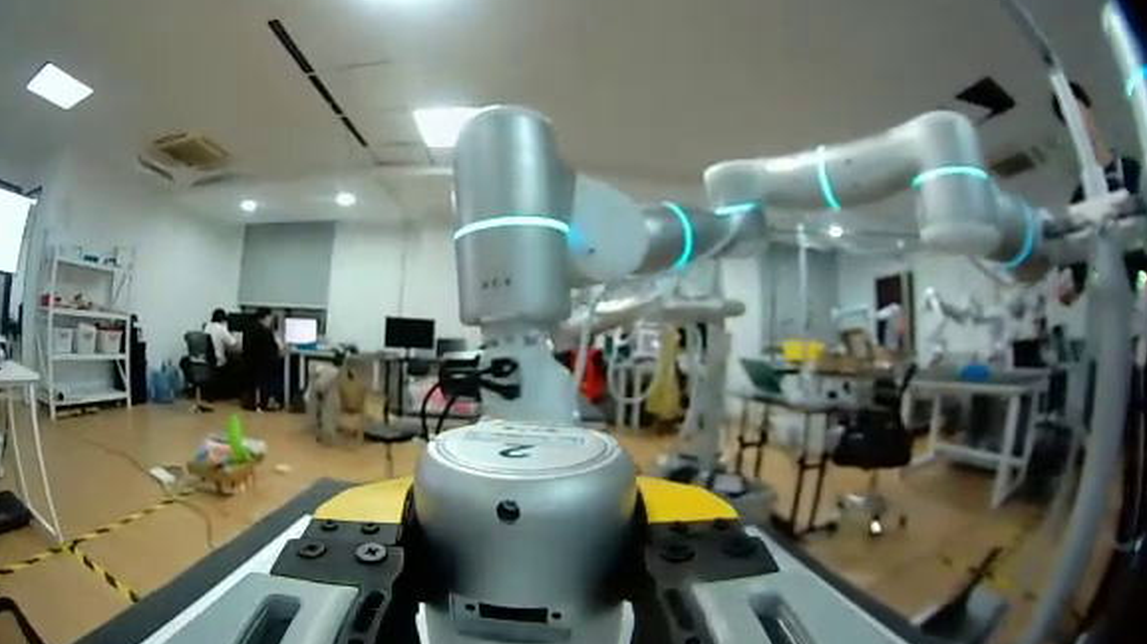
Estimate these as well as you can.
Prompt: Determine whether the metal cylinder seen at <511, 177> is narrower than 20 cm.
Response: Yep

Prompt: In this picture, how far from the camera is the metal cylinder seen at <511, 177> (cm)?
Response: 33.6 cm

